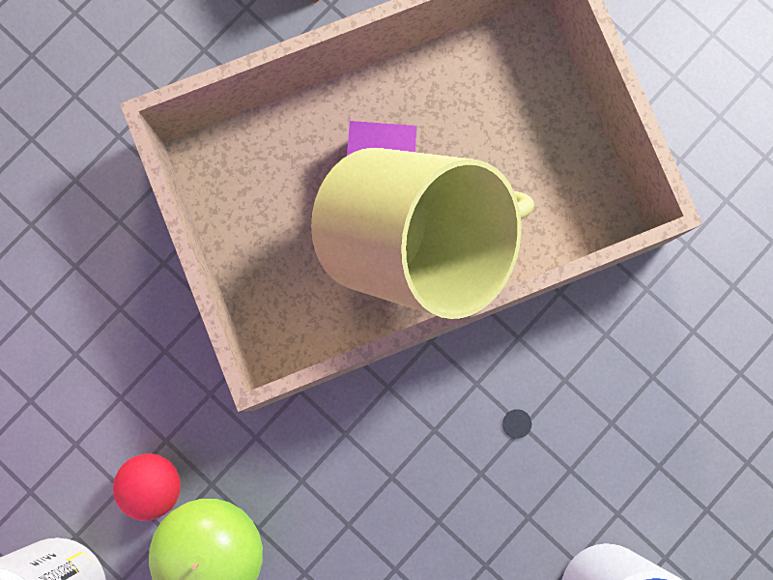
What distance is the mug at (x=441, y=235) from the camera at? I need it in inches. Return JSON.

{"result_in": 24.0}

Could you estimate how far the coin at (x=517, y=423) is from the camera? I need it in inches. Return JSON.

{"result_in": 25.3}

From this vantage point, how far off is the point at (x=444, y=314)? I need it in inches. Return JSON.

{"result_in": 21.0}

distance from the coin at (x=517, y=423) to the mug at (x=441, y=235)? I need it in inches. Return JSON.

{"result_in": 5.4}

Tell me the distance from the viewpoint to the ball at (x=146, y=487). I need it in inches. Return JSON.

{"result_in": 23.4}

